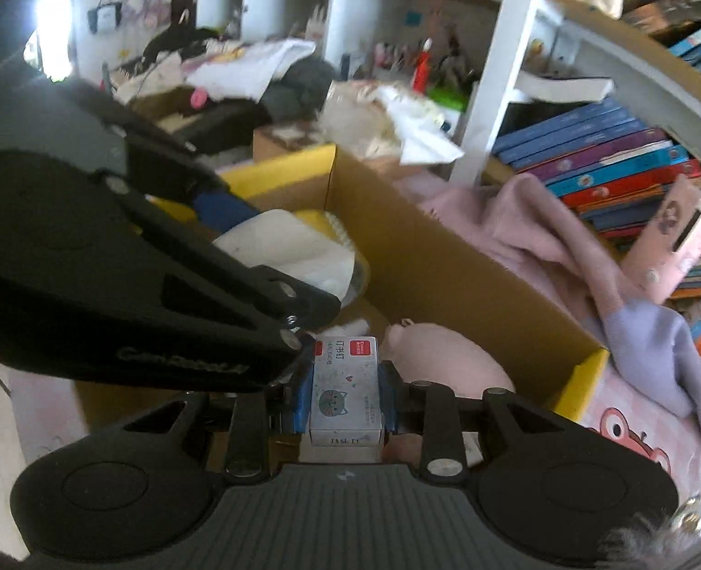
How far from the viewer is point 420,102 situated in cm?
35.9

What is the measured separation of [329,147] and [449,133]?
0.343 metres

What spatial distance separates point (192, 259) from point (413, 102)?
1.137 feet

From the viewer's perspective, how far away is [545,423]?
68 mm

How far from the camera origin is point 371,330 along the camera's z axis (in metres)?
0.264

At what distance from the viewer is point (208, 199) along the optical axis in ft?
0.433

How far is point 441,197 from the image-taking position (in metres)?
0.362

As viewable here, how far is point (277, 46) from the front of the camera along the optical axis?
1.600 feet

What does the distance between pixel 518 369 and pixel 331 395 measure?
129 mm

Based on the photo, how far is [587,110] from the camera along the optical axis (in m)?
0.340

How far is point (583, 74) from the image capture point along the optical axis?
43.0 centimetres

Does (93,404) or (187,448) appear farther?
(93,404)

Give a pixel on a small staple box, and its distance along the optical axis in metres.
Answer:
(345, 390), 0.121 metres

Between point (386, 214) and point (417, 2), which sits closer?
point (386, 214)

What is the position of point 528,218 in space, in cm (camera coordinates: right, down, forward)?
(19.8, -7.4, 33.8)

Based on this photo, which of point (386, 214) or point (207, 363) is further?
point (386, 214)

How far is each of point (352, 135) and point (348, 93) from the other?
49mm

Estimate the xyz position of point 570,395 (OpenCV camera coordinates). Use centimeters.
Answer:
(10.9, 5.4, 13.7)
